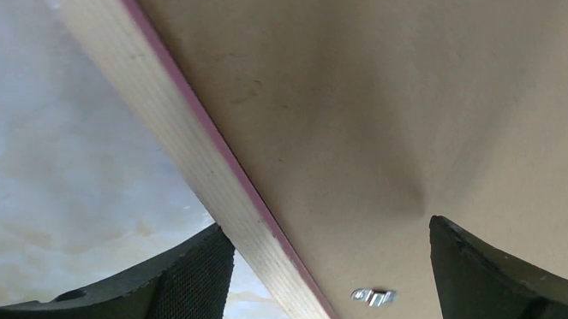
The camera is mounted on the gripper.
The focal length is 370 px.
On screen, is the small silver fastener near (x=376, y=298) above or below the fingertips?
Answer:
below
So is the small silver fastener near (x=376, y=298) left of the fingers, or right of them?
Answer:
right
